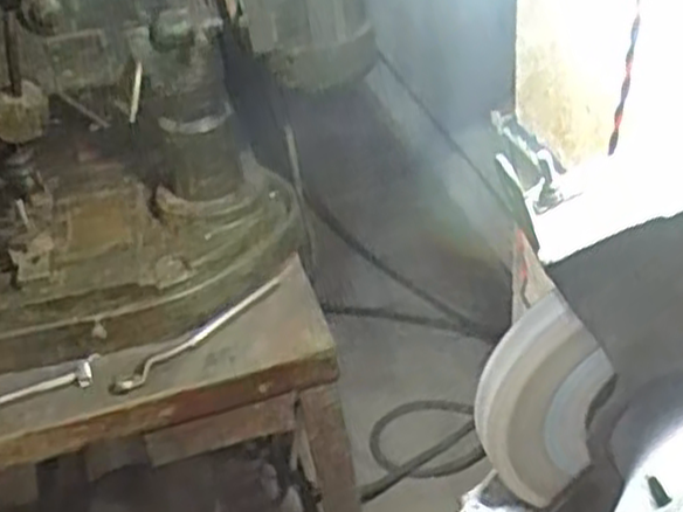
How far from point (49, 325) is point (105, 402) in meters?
0.133

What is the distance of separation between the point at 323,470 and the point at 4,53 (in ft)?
2.140

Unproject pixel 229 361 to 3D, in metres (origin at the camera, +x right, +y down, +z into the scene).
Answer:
(-0.132, 0.125, 1.096)

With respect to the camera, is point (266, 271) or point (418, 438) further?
point (418, 438)

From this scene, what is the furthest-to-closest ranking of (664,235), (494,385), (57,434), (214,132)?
(214,132) → (57,434) → (494,385) → (664,235)

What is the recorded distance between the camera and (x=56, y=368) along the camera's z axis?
44.00 inches

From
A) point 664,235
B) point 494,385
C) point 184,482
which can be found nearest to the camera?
point 664,235

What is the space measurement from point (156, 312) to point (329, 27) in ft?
1.336

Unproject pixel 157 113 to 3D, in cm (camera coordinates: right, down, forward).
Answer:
(-24.0, -18.5, 121.0)

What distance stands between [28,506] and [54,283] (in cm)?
73.7

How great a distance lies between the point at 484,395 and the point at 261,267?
0.720m

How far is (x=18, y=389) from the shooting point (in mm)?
1104

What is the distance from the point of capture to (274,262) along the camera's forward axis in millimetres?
1207

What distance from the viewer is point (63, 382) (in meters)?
1.108

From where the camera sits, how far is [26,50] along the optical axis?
3.441 ft

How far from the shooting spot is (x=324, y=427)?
118.2 centimetres

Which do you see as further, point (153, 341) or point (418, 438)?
point (418, 438)

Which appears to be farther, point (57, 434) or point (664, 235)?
point (57, 434)

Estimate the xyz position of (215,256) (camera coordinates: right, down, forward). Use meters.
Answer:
(-0.163, 0.001, 1.202)

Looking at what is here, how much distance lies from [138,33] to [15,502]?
3.362ft

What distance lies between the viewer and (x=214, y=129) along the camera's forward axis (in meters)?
1.164

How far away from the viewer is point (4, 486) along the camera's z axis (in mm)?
1665

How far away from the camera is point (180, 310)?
1.147 m
